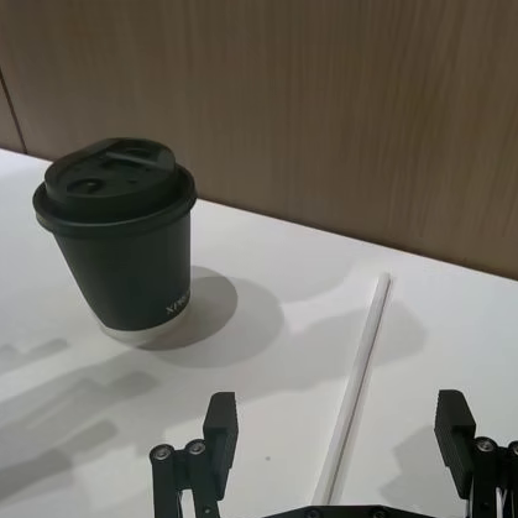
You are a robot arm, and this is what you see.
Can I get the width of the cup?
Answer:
8.2 cm.
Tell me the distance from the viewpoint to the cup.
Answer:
24.8 cm.
